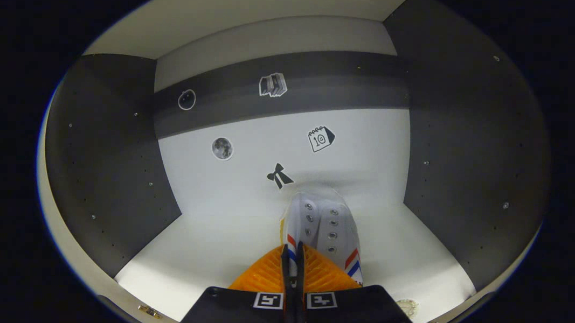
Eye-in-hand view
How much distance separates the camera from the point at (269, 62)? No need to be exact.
23 cm

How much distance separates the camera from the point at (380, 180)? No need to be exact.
28 cm

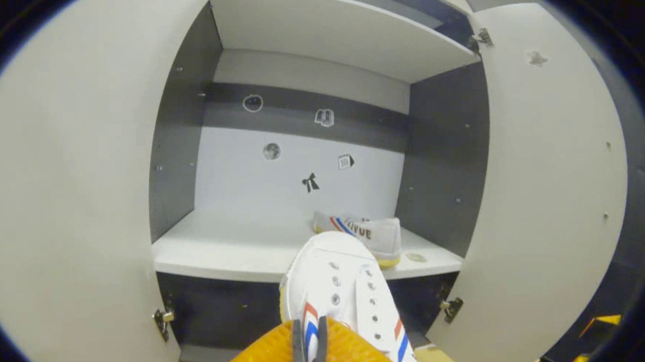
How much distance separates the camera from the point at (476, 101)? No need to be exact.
36 cm

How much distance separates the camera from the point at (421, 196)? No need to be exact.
50 cm

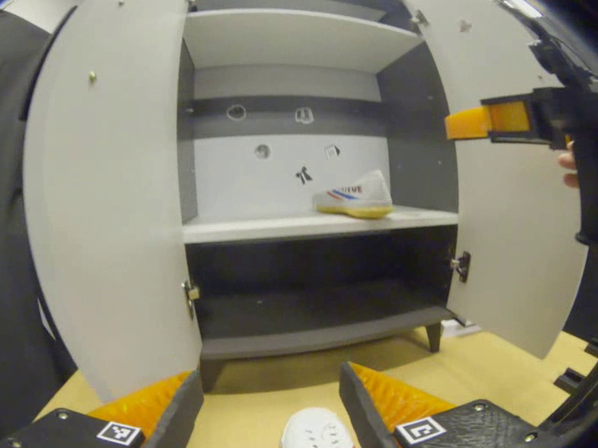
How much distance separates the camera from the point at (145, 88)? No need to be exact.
22 cm

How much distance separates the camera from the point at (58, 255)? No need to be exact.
10 cm

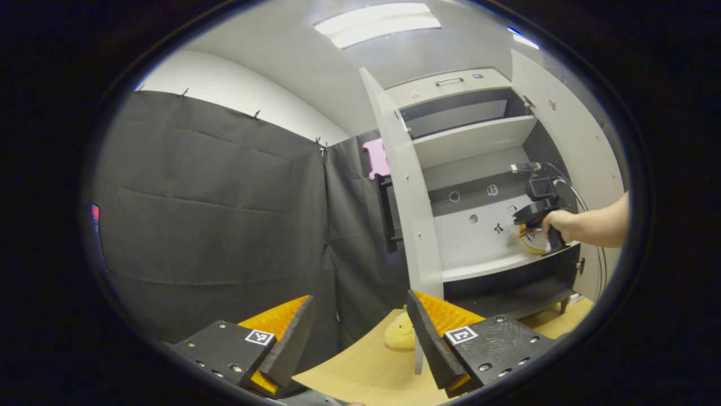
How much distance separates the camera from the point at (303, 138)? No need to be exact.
137 cm

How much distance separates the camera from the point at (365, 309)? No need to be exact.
100 cm

